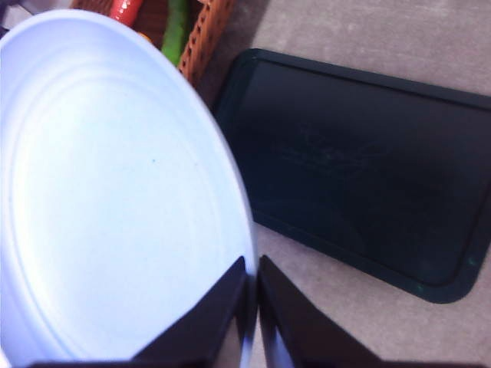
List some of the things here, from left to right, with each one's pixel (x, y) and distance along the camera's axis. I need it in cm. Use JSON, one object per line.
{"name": "green cucumber", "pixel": [176, 34], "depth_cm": 37.7}
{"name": "brown woven basket", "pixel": [209, 18], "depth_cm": 31.9}
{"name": "black tray", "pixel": [388, 178], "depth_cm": 28.3}

